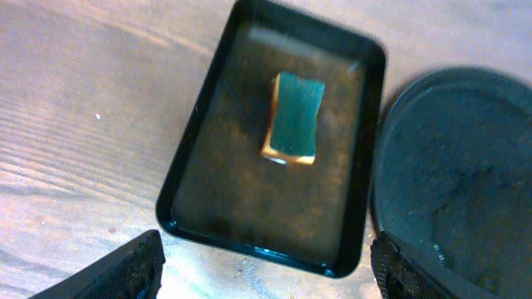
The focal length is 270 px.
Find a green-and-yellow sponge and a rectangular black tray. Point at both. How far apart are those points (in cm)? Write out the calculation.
Green-and-yellow sponge: pixel (296, 118), depth ≈ 28.0 cm
Rectangular black tray: pixel (191, 142), depth ≈ 27.3 cm
Offset across the image ≈ 10.9 cm
Depth offset = 28.0 − 27.3 = 0.7 cm
Distance = √(offset across the image² + depth offset²) = √(10.9² + 0.7²) = 10.9 cm
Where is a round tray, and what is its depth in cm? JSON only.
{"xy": [465, 166], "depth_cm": 34.2}
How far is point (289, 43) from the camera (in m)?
0.34
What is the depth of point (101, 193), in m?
0.25
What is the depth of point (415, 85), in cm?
34.3
